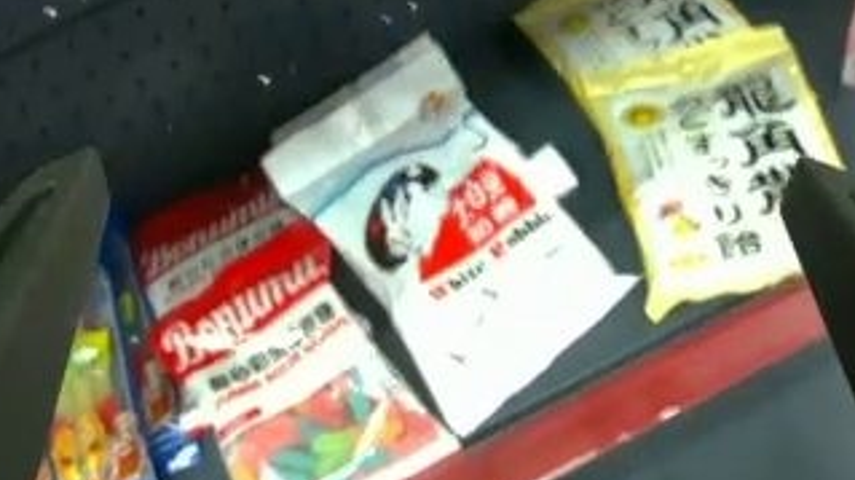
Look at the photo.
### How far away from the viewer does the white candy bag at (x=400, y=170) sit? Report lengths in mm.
That's 550 mm.

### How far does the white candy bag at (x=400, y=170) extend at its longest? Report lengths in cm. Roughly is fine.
Approximately 21 cm.

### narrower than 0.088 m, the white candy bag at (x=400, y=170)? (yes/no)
no

